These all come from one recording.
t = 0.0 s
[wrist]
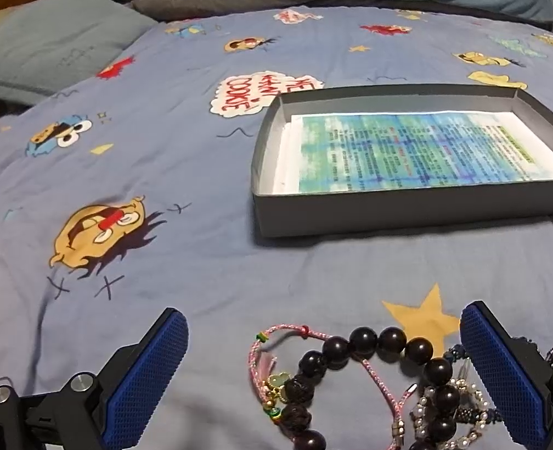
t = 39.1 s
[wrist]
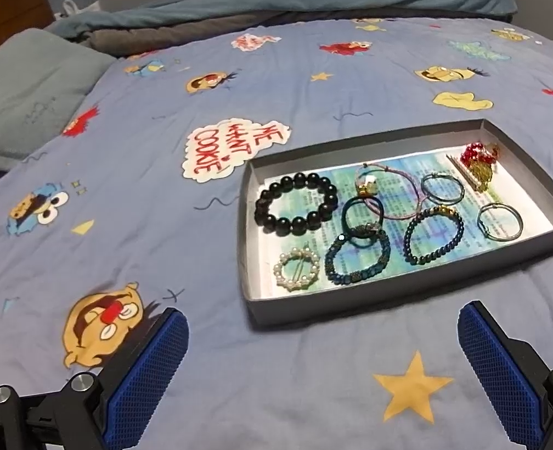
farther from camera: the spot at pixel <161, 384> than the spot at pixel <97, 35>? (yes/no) No
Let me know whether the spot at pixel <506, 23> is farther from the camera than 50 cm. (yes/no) Yes
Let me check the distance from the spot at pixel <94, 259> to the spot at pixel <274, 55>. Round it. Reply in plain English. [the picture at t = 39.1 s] Going straight from the spot at pixel <94, 259> to the spot at pixel <274, 55> covers 65 cm.
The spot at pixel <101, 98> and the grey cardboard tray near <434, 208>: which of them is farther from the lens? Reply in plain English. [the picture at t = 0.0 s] Of the spot at pixel <101, 98> and the grey cardboard tray near <434, 208>, the more distant from the viewpoint is the spot at pixel <101, 98>.
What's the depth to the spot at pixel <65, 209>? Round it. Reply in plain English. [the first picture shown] Relative to the camera, the spot at pixel <65, 209> sits at a depth of 29 cm.
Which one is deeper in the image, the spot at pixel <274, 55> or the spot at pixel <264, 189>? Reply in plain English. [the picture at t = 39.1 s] Of the pair the spot at pixel <264, 189> and the spot at pixel <274, 55>, the one farther out is the spot at pixel <274, 55>.
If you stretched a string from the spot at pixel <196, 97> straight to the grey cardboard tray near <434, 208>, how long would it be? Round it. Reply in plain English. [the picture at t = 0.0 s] The actual distance between the spot at pixel <196, 97> and the grey cardboard tray near <434, 208> is close to 37 cm.
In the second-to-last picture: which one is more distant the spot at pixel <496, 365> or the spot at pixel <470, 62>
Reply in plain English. Between the spot at pixel <496, 365> and the spot at pixel <470, 62>, the object deeper in the scene is the spot at pixel <470, 62>.
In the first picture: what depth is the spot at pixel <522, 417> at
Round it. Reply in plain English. From where the picture was taken, the spot at pixel <522, 417> is about 6 cm away.
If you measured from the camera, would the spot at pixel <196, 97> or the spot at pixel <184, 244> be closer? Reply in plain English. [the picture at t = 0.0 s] Of the spot at pixel <196, 97> and the spot at pixel <184, 244>, nearest the camera position is the spot at pixel <184, 244>.
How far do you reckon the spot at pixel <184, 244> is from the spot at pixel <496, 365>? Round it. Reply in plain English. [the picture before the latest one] The distance from the spot at pixel <184, 244> to the spot at pixel <496, 365> is 21 cm.
